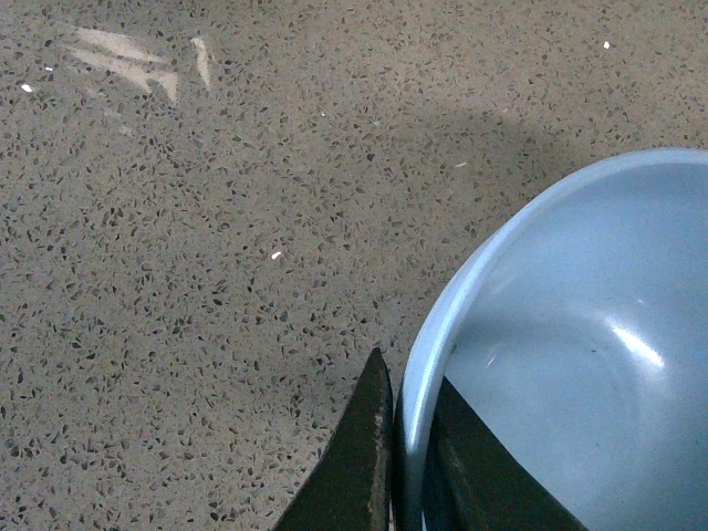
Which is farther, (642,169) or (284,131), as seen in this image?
(284,131)

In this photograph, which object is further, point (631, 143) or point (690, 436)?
point (631, 143)

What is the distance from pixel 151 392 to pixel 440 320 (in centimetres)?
10.3

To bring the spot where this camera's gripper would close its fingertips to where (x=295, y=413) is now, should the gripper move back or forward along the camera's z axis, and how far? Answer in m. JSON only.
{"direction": "forward", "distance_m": 0.038}

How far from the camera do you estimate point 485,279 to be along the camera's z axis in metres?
0.077

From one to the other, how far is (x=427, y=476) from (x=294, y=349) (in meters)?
0.078

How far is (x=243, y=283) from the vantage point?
14.8cm

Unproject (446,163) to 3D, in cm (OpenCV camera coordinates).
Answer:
(3.5, -4.1, 16.6)

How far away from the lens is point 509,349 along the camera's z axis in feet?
0.410

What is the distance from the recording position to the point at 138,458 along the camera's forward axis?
132 mm

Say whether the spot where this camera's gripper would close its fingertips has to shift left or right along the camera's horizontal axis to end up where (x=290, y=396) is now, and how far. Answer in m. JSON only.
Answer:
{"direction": "left", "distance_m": 0.029}

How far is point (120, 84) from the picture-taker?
0.162 m

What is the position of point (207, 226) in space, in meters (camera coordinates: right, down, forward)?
(-0.051, -0.016, 0.152)

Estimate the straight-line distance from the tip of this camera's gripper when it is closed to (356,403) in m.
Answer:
0.023

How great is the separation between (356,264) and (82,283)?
91 millimetres

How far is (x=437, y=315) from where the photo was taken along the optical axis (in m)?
0.081

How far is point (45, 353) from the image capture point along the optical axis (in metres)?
0.137

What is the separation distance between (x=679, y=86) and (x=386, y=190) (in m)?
0.138

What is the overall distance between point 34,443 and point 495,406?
13.6cm

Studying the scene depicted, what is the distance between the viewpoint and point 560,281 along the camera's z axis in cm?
12.1

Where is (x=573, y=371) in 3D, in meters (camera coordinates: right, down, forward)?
(0.065, 0.029, 0.129)

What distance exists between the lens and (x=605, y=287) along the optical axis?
12.4 cm

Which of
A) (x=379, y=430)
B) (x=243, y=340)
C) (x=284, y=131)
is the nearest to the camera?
(x=379, y=430)

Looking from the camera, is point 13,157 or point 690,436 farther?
point 13,157

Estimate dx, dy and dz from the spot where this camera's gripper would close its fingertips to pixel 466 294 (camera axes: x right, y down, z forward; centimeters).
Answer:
(1.0, -1.7, -2.6)

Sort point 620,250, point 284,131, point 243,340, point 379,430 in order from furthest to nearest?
point 284,131
point 243,340
point 620,250
point 379,430
